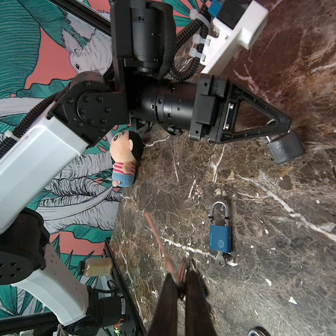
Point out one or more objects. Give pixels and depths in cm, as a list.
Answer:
- grey padlock (286, 148): 21.7 cm

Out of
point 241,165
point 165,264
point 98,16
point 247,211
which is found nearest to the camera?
point 247,211

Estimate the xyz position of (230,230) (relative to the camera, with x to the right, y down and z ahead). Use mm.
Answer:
(93, 86, 270)

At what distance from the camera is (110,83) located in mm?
232

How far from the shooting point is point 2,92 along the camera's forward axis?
59.2 cm

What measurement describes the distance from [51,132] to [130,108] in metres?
0.094

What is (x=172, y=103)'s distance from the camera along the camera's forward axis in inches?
8.92

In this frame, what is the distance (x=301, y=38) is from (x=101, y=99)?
10.32 inches

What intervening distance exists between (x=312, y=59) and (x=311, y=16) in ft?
0.195

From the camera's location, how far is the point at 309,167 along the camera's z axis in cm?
20.2

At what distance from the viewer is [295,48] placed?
0.801 ft

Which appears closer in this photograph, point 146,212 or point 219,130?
point 219,130

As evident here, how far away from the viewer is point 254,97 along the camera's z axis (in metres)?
0.205

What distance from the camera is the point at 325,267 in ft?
0.561

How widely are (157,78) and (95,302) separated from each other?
50.4 cm

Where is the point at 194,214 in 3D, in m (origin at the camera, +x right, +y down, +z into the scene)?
(0.052, 0.083, 0.352)

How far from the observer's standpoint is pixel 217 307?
10.58 inches
